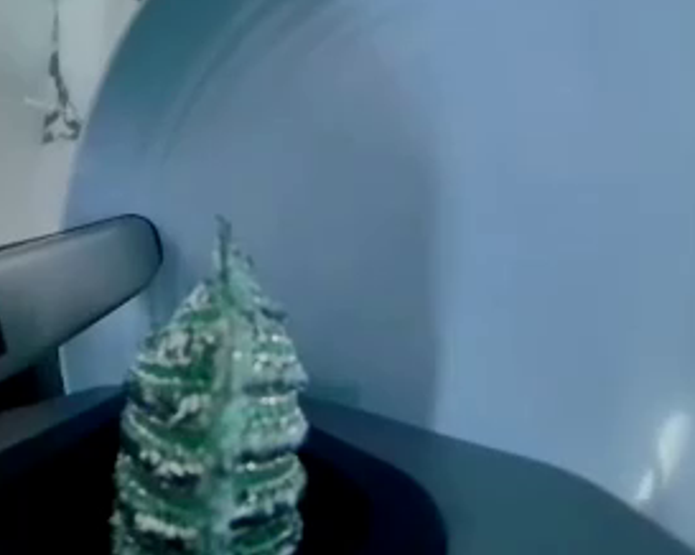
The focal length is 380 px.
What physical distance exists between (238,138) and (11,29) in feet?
0.514

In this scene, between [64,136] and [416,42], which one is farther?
[64,136]

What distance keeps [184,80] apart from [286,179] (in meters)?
0.046

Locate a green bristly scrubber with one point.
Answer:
(207, 444)

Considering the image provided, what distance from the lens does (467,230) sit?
0.101 m

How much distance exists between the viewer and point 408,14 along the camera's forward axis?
0.090m

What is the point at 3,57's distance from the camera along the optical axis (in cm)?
11.7

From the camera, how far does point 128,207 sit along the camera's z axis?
0.113m

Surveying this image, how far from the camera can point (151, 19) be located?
0.084 meters

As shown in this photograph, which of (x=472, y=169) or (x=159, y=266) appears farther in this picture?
(x=159, y=266)

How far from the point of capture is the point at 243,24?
3.73 inches

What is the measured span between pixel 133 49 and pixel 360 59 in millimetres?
67

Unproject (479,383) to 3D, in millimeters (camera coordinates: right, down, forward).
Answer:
(35, 27, 107)

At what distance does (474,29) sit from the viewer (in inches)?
3.46

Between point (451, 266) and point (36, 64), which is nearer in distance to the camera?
point (451, 266)

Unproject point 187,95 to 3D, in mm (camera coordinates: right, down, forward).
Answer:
(-48, -57, 104)

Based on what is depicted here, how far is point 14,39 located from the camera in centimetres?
11.9

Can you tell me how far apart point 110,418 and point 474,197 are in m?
0.102
